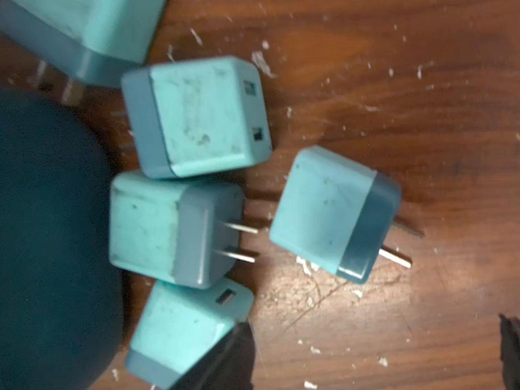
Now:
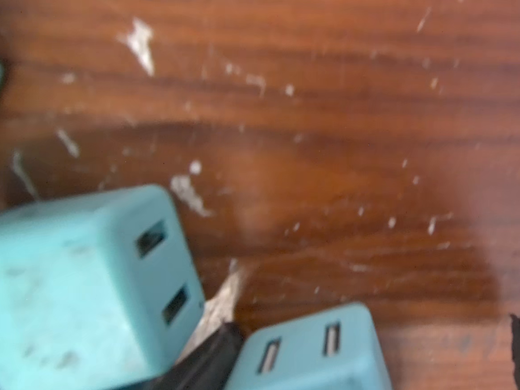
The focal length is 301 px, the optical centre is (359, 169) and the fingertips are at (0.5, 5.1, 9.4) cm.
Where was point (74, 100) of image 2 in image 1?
[200, 10]
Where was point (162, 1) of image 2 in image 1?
out of view
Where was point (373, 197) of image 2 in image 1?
[376, 54]
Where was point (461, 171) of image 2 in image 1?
[435, 29]
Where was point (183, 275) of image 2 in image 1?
[261, 119]
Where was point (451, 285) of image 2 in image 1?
[439, 119]
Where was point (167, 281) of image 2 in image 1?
[255, 117]
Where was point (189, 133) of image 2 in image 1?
[261, 23]
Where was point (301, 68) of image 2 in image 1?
out of view
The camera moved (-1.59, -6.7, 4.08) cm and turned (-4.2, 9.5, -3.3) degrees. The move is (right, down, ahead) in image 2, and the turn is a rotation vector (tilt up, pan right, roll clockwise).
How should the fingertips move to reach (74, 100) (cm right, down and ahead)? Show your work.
In image 1: (200, 10)
Lens distortion: small, but non-square pixels can throw off triangulation
Estimated depth ≈ 8.2 cm
Right of the camera ≈ -7.8 cm
Down from the camera ≈ -1.7 cm
From the fingertips = (right, down, depth) − fingertips = (-7.8, -1.7, 8.2) − (0.5, 5.1, 9.4) = (-8.3, -6.8, -1.2) cm
Between the fingers? no
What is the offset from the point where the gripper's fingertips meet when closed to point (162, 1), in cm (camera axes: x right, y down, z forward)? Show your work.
In image 1: out of view, so can't triangulate
Estimated depth ≈ 7.7 cm
Right of the camera ≈ -5.1 cm
Down from the camera ≈ -4.0 cm
From the fingertips = (right, down, depth) − fingertips = (-5.1, -4.0, 7.7) − (0.5, 5.1, 9.4) = (-5.6, -9.1, -1.7) cm
Between the fingers? no
